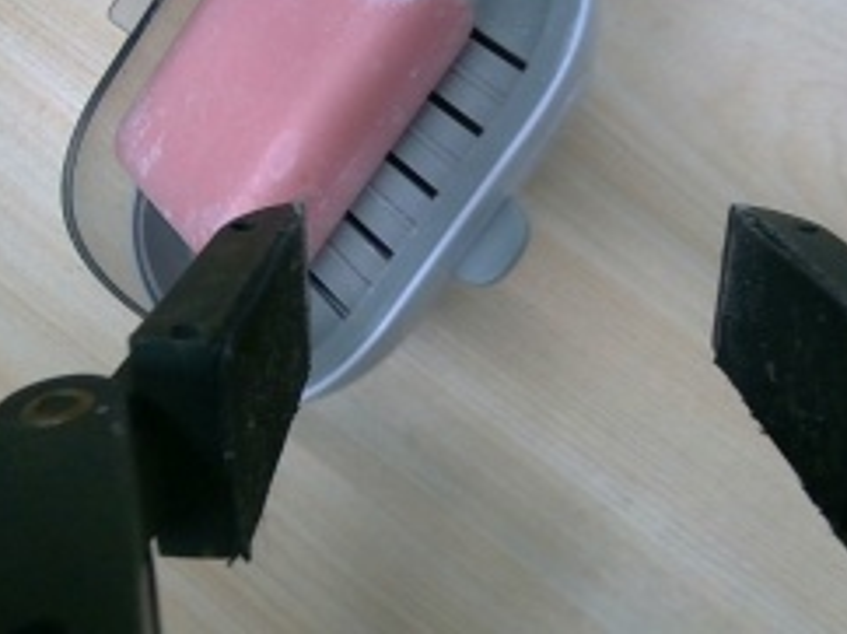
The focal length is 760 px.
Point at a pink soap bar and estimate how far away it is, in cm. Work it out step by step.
Location: (320, 40)
Edges: (189, 21), (387, 153)
Size in pixels = √((387 − 189)² + (153 − 21)²) = 238 px
Actual size ≈ 5.0 cm
Depth = focal length × actual size ÷ size in pixels = 760 × 5.0 ÷ 238 = 16.0 cm
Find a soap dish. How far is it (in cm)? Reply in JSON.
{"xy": [432, 229], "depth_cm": 16.7}
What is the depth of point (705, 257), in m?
0.207
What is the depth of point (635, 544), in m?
0.217
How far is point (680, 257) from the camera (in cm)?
20.8
